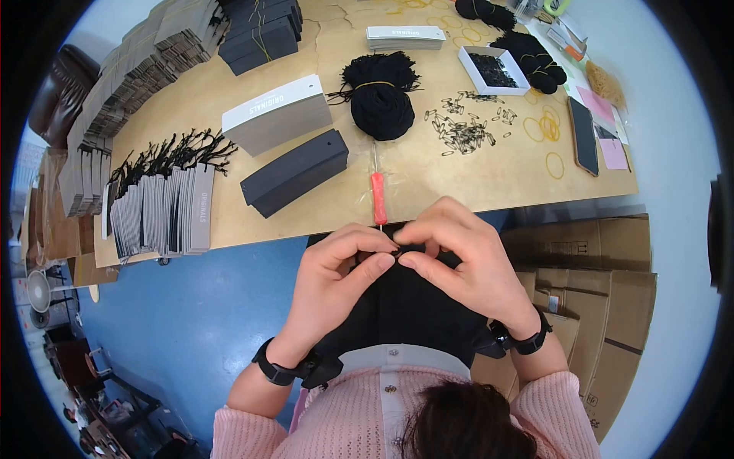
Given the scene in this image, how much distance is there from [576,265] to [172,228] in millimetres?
1039

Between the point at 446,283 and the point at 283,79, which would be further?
the point at 283,79

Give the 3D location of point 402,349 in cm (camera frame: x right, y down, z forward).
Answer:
(5.6, 19.0, 35.6)

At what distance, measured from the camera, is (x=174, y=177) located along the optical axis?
270 millimetres

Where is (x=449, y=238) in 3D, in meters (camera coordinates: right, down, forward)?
(0.065, 0.003, 0.181)

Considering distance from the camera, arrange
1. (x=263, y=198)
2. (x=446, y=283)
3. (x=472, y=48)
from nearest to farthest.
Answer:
1. (x=446, y=283)
2. (x=263, y=198)
3. (x=472, y=48)

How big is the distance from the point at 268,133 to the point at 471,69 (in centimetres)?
33.3

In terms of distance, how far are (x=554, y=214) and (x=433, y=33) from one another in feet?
2.777

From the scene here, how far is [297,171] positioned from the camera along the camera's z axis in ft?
0.786

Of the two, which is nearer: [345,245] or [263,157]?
[345,245]

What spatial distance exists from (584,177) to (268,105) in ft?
1.739

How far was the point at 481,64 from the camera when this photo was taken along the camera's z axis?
29.9 centimetres

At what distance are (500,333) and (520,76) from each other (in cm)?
42.1

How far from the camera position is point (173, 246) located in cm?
26.7

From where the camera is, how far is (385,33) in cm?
27.1

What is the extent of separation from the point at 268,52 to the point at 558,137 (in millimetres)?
543

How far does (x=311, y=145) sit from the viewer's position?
24.4 cm

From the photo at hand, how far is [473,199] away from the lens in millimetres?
293

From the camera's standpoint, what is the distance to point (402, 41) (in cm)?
28.2

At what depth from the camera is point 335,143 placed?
0.240 meters

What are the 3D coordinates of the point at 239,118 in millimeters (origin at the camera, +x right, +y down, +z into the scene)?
(-149, -134, 218)

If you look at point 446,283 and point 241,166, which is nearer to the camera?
point 446,283

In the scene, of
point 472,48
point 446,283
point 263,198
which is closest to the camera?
point 446,283
